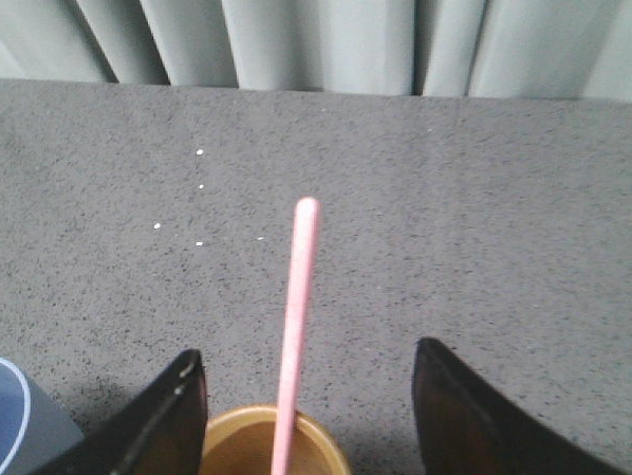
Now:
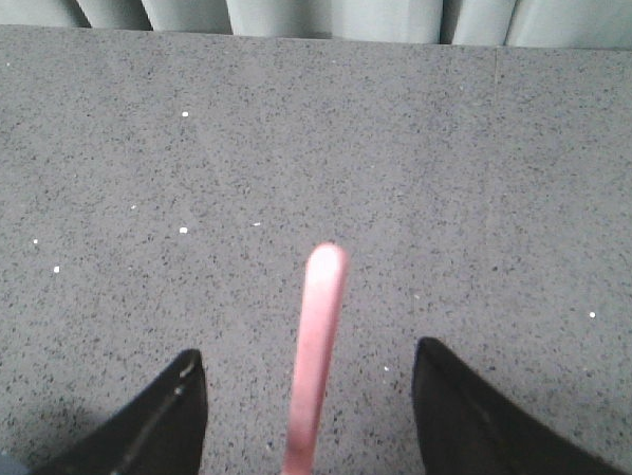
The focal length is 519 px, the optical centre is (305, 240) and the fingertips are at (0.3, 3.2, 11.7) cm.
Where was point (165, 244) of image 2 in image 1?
[183, 255]
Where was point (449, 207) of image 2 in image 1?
[419, 224]
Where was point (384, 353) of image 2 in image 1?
[365, 338]
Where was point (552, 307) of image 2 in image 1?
[502, 300]
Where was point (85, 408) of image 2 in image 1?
[118, 384]
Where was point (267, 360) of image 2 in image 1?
[270, 344]
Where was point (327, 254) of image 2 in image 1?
[306, 202]
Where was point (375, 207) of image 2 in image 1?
[359, 224]
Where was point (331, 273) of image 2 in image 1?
[309, 213]
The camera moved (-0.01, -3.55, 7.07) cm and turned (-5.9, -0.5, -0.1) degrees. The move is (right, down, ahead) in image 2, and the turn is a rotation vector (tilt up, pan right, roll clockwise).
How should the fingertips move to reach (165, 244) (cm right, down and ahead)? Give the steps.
Same point in image 1: (183, 255)
Lens distortion: small
Without the rotation = (183, 255) rotated by (5.9, 0.5, 0.1) degrees = (188, 201)
Parallax in y = 201 - 244 = -43 px
Pixels from centre = 201 - 240 = -39 px
Depth = (focal length * move down - pixels from centre * move ahead) / parallax = (519 * (-3.55) - (-39) * 7.07) / (-43) = (-1842.45 - (-275.73)) / (-43) = -1566.72 / (-43) = 36.4 cm
Right of the camera = (x - centre x) * depth / focal length = (165 - 305) * 36.4 / 519 = -9.8 cm
Down from the camera = (y - centre y) * depth / focal length = (244 - 240) * 36.4 / 519 = 0.3 cm
Offset = (right, down, depth) - fingertips = (-9.8, 0.3, 36.4) - (0.3, 3.2, 11.7) = (-10.1, -2.9, 24.7) cm
Between the fingers? no
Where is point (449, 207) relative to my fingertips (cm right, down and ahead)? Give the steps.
Same point in image 1: (419, 224)
Lens distortion: small
Without the rotation = (419, 224) rotated by (5.9, 0.5, 0.1) degrees = (425, 170)
Parallax in y = 170 - 207 = -37 px
Pixels from centre = 170 - 240 = -70 px
Depth = (focal length * move down - pixels from centre * move ahead) / parallax = (519 * (-3.55) - (-70) * 7.07) / (-37) = (-1842.45 - (-494.9)) / (-37) = -1347.55 / (-37) = 36.4 cm
Right of the camera = (x - centre x) * depth / focal length = (449 - 305) * 36.4 / 519 = 10.1 cm
Down from the camera = (y - centre y) * depth / focal length = (207 - 240) * 36.4 / 519 = -2.3 cm
Offset = (right, down, depth) - fingertips = (10.1, -2.3, 36.4) - (0.3, 3.2, 11.7) = (9.8, -5.5, 24.7) cm
Between the fingers? no
